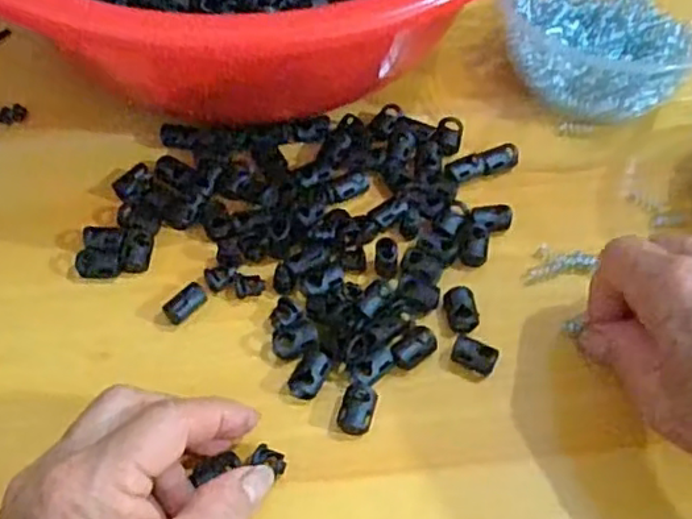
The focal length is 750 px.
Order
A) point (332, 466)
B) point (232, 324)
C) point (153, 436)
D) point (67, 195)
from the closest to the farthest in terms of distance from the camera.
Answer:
point (153, 436) → point (332, 466) → point (232, 324) → point (67, 195)

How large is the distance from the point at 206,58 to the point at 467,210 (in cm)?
14.4

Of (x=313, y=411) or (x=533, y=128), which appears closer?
(x=313, y=411)

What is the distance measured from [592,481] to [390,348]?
0.326 feet

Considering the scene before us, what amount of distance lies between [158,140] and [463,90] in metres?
0.17

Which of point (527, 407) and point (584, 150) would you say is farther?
point (584, 150)

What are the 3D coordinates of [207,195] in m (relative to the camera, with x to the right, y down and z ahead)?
(-0.069, -0.032, 0.377)

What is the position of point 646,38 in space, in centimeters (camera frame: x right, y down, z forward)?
(16.8, -12.3, 42.5)

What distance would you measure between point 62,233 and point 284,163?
0.12m

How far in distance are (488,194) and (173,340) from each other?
171mm

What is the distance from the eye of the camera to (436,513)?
11.69 inches

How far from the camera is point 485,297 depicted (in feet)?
1.16

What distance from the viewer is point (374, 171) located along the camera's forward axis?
38.6cm

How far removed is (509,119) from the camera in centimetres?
41.7

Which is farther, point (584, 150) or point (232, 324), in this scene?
point (584, 150)

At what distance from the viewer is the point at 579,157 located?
39.8cm

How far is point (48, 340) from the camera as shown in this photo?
33.8 cm

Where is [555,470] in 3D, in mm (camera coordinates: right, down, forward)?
(87, 88, 311)

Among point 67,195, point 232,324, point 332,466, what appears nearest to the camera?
point 332,466

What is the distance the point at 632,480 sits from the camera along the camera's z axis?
1.012 feet

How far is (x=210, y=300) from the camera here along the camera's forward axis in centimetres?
34.7

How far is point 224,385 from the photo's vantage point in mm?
326

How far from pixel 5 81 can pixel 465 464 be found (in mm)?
324
